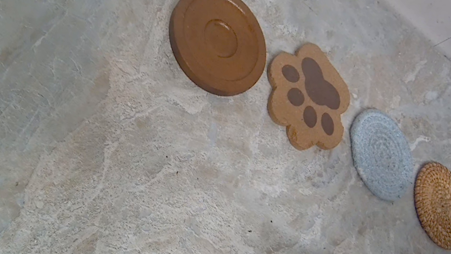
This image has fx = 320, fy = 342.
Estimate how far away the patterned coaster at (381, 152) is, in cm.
37.6
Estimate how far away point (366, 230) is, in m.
0.37
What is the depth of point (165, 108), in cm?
29.7
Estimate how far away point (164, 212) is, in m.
0.28
